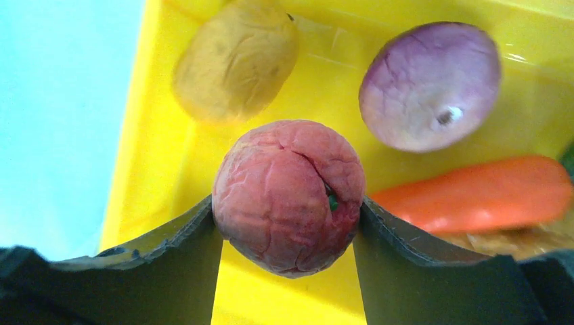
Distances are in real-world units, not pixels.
Measured point to point, the point at (49, 175) and the point at (223, 133) are 18 centimetres apart.
From where the picture was taken, the point at (286, 199) is about 10 centimetres away.
Of the two, the point at (560, 44) and the point at (49, 175), the one nearest the camera is the point at (560, 44).
